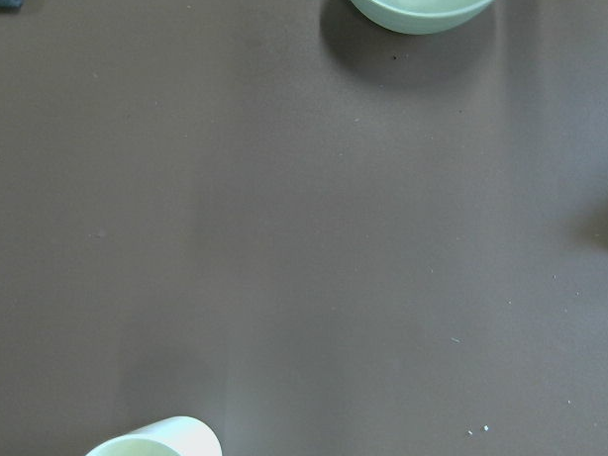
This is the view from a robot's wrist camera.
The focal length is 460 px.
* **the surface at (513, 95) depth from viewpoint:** 34.4cm
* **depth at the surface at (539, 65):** 34.7cm
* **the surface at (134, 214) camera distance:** 34.1cm
